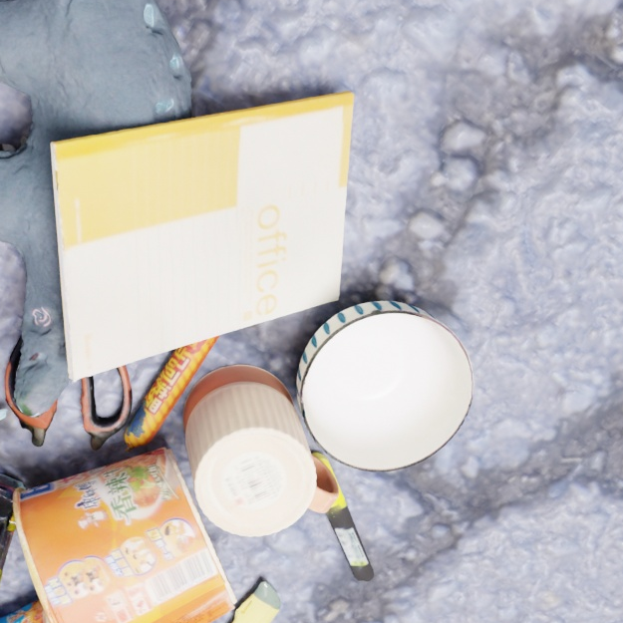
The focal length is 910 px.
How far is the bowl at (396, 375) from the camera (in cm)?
63.0
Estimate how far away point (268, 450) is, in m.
0.58
